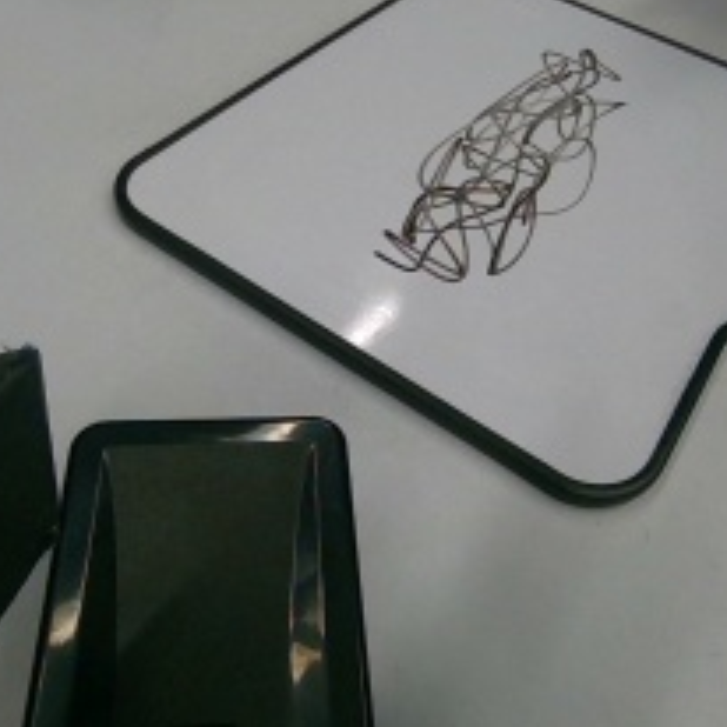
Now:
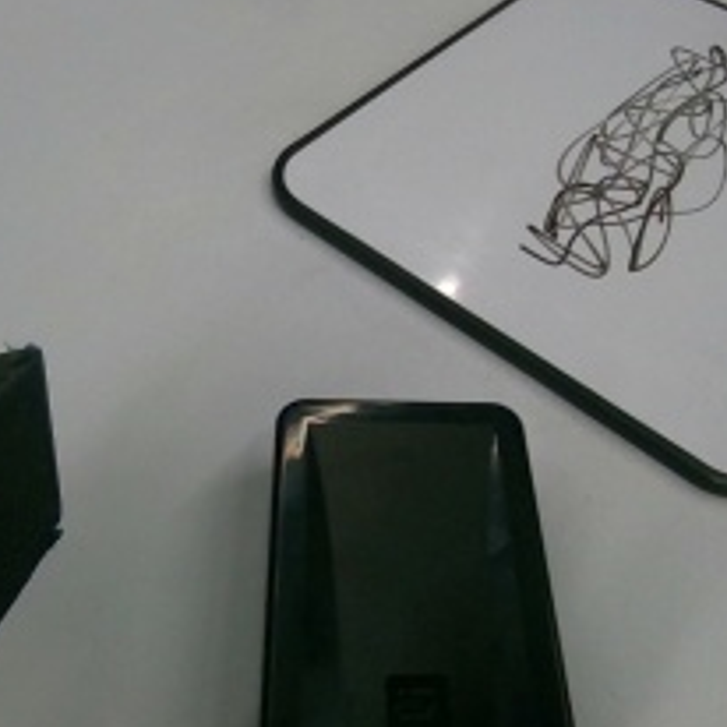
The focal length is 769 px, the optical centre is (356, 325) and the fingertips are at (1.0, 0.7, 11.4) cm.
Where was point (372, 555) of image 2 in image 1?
[160, 593]
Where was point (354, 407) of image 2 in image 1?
[156, 428]
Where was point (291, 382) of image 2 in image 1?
[121, 403]
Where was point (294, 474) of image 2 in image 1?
[81, 506]
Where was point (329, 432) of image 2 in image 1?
[126, 456]
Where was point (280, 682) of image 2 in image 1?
out of view
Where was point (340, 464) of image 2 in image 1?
[134, 491]
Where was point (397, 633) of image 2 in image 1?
[182, 679]
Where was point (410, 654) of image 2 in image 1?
[195, 701]
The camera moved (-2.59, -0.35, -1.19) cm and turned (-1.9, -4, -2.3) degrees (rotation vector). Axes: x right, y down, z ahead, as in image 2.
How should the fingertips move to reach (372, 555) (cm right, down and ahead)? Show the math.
Same point in image 1: (160, 593)
Lens distortion: small
Without the rotation = (160, 593) rotated by (1.9, 4, 2.3) degrees = (208, 554)
Shift in x = 208 - 372 = -164 px
Pixels from centre = 208 - 356 = -148 px
Depth = (focal length * move right - pixels from centre * move ahead) / shift = (769 * (-2.59) - (-148) * (-1.19)) / (-164) = (-1991.71 - 176.12) / (-164) = -2167.83 / (-164) = 13.2 cm
Right of the camera = (x - centre x) * depth / focal length = (372 - 356) * 13.2 / 769 = 0.3 cm
Down from the camera = (y - centre y) * depth / focal length = (555 - 325) * 13.2 / 769 = 3.9 cm
Offset = (right, down, depth) - fingertips = (0.3, 3.9, 13.2) - (1.0, 0.7, 11.4) = (-0.7, 3.2, 1.8) cm
Between the fingers? no
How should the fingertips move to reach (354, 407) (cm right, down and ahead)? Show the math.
Same point in image 1: (156, 428)
Lens distortion: small
Without the rotation = (156, 428) rotated by (1.9, 4, 2.3) degrees = (210, 394)
Shift in x = 210 - 354 = -144 px
Pixels from centre = 210 - 356 = -146 px
Depth = (focal length * move right - pixels from centre * move ahead) / shift = (769 * (-2.59) - (-146) * (-1.19)) / (-144) = (-1991.71 - 173.74) / (-144) = -2165.45 / (-144) = 15.0 cm
Right of the camera = (x - centre x) * depth / focal length = (354 - 356) * 15.0 / 769 = 0.0 cm
Down from the camera = (y - centre y) * depth / focal length = (407 - 325) * 15.0 / 769 = 1.6 cm
Offset = (right, down, depth) - fingertips = (0.0, 1.6, 15.0) - (1.0, 0.7, 11.4) = (-1.0, 0.9, 3.6) cm
Between the fingers? no
